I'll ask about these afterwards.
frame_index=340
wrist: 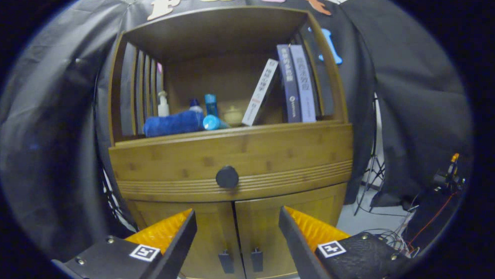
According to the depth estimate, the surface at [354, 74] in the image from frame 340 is seventy-six centimetres from the camera.
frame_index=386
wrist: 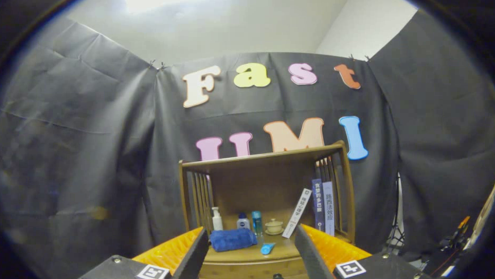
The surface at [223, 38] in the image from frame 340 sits forty-nine centimetres from the camera.
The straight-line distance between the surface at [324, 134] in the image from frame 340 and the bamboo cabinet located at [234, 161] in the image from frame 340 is twenty centimetres.
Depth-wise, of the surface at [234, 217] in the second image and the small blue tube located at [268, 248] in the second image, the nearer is the small blue tube located at [268, 248] in the second image.
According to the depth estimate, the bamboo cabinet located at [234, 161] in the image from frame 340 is thirty-one centimetres from the camera.
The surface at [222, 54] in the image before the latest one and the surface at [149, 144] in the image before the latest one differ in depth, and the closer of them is the surface at [149, 144] in the image before the latest one.
